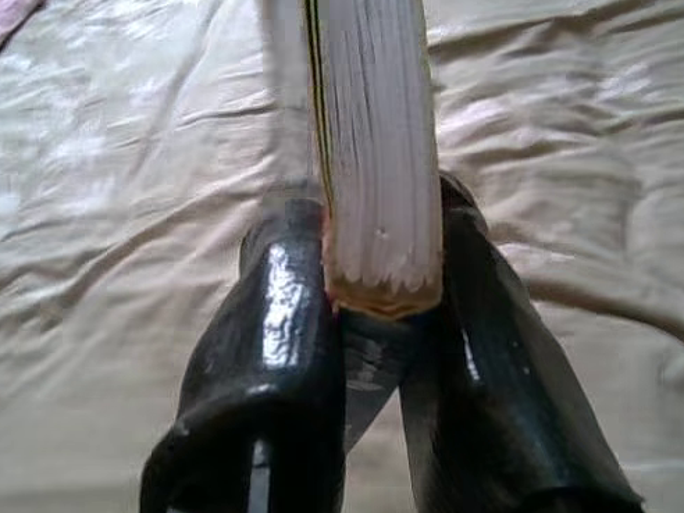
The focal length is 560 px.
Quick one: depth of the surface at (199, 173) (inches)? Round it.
21 inches.
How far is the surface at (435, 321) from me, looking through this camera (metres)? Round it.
0.07 metres.
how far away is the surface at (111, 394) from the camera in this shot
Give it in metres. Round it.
0.39 metres.
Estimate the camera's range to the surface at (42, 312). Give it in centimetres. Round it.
46 centimetres.
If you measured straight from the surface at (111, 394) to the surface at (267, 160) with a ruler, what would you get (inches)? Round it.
10 inches.
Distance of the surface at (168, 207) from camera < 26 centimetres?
Nope.
